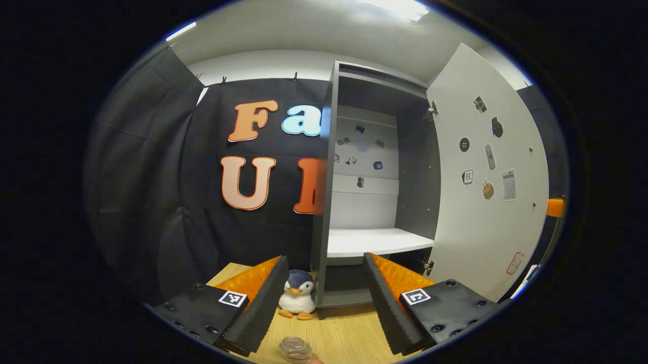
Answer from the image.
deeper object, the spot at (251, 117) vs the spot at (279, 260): The spot at (251, 117).
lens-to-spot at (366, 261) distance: 13.5 centimeters.
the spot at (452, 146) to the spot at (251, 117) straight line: 96.9 centimeters.
